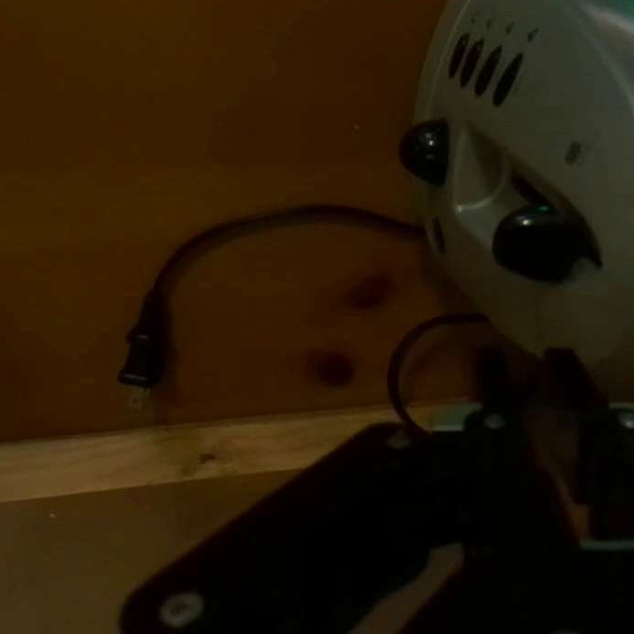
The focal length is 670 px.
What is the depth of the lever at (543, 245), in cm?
17.5
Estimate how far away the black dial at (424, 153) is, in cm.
24.6
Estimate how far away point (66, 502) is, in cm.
33.8
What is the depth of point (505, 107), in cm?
20.8
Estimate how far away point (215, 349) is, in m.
0.359
